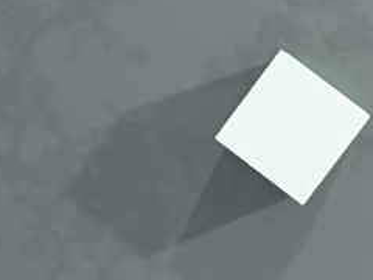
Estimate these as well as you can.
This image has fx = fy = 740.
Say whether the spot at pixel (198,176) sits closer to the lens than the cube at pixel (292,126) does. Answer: no
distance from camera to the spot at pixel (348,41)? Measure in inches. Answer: Roughly 9.9 inches from the viewpoint.
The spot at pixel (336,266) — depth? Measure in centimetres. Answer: 25.7 centimetres, roughly.
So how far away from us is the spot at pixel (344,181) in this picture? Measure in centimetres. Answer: I'd estimate 25.5 centimetres.
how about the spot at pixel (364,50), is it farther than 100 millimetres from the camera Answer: yes
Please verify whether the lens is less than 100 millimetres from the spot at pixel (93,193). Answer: no
